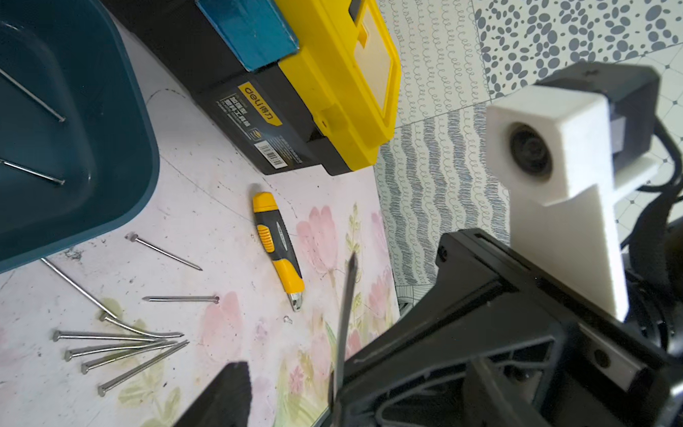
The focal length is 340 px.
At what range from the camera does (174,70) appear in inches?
13.35

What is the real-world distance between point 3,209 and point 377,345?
0.255 metres

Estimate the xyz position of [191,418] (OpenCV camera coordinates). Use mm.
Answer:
(-32, 41, 78)

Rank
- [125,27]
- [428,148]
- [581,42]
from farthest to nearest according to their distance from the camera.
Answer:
[428,148], [581,42], [125,27]

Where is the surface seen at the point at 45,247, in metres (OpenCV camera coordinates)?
(-0.161, 0.016, 0.196)

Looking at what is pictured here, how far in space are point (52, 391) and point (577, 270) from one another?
1.056ft

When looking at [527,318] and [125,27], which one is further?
[125,27]

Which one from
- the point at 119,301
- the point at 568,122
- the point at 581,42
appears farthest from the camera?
the point at 581,42

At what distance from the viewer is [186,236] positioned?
0.347m

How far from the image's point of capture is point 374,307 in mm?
665

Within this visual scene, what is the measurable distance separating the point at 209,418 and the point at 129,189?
225mm

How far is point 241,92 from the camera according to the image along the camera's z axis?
33.8cm

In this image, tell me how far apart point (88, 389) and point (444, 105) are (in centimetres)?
71.3

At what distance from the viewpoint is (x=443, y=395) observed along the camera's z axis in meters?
0.143

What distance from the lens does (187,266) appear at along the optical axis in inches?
13.51

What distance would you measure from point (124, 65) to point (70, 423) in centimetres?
23.5

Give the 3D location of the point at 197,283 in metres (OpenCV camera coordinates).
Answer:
(-0.140, 0.063, 0.351)

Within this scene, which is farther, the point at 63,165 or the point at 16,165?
the point at 63,165

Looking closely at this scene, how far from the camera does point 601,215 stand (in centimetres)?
11.0

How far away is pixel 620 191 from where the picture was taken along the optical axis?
10.9cm

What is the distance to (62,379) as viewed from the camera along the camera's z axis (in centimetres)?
25.4

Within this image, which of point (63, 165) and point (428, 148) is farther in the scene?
point (428, 148)

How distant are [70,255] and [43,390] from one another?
0.083 metres
